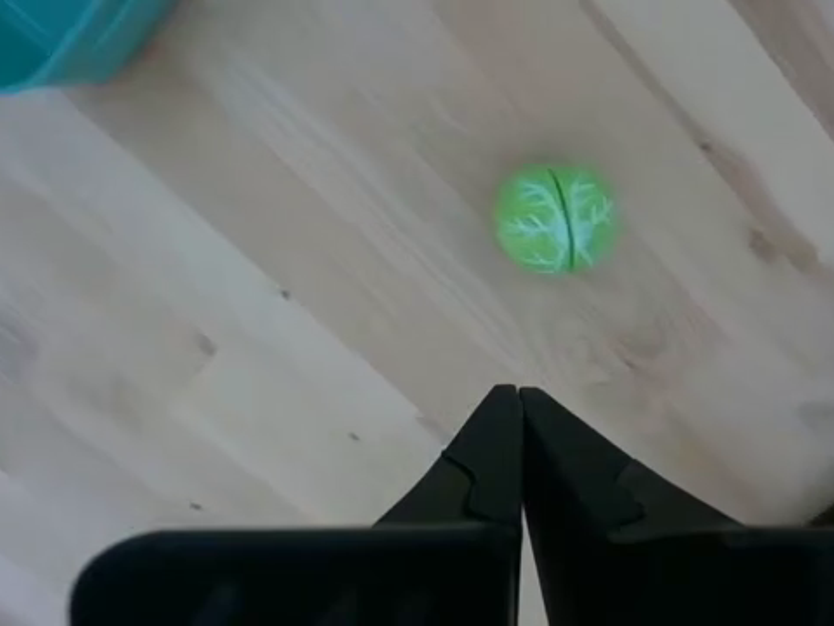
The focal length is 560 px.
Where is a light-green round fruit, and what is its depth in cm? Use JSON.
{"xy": [558, 219], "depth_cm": 22.9}
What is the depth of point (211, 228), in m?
0.27
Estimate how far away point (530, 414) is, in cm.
9.2
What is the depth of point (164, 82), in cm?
24.7
